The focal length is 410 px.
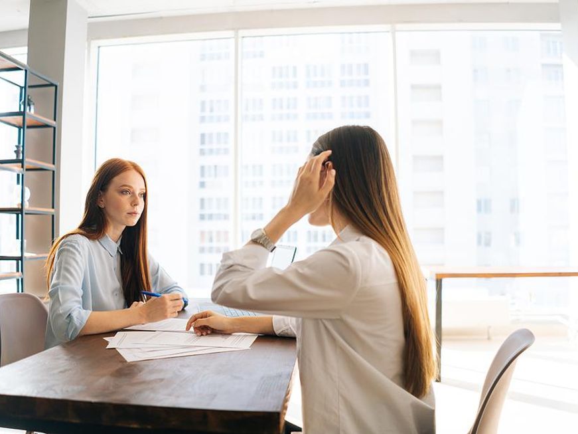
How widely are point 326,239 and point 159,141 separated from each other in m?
1.97

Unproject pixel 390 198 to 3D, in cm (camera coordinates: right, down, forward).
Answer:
(24, -4, 97)

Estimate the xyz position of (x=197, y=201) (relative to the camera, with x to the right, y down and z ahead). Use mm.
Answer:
(-926, -161, 4155)

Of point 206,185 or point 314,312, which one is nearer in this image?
point 314,312

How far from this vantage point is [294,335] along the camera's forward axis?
1.16 metres

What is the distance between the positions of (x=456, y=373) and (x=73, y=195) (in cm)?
354

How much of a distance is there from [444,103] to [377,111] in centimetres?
63

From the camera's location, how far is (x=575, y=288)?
3610 millimetres

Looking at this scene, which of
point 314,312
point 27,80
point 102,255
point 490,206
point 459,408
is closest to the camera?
point 314,312

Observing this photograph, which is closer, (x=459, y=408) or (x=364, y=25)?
(x=459, y=408)

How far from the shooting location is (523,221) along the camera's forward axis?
3.98 m

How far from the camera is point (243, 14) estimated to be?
4.02 m

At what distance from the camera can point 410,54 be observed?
406 centimetres

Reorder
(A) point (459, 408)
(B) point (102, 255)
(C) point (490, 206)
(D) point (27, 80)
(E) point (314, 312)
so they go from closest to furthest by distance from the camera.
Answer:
(E) point (314, 312) → (B) point (102, 255) → (A) point (459, 408) → (D) point (27, 80) → (C) point (490, 206)

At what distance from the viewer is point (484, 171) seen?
3974 mm

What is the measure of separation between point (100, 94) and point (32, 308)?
11.0ft

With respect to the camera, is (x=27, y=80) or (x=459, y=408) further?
(x=27, y=80)

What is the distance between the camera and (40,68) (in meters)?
3.69

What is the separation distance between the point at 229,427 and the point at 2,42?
515 cm

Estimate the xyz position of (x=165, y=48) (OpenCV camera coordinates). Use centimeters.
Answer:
(-127, -172, 422)

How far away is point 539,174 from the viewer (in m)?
4.00

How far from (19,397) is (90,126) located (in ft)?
13.2

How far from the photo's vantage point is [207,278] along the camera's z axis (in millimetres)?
4197
